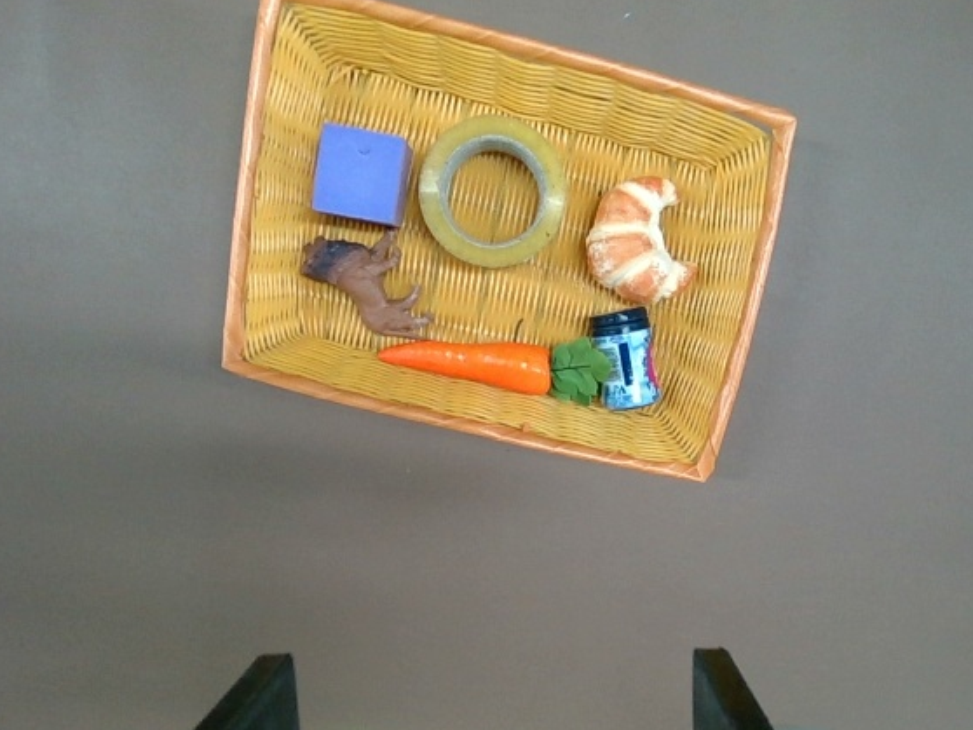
Copying the photo's arrangement of the croissant and the purple cube at (365,164) onto a shelf, which side would the croissant occupy, left or right? Right.
If you flipped this picture across its horizontal axis, on which side of the croissant would the tape be: right or left? Left.
Rotate this image 180 degrees: would the tape then appear lower than the croissant? Yes.
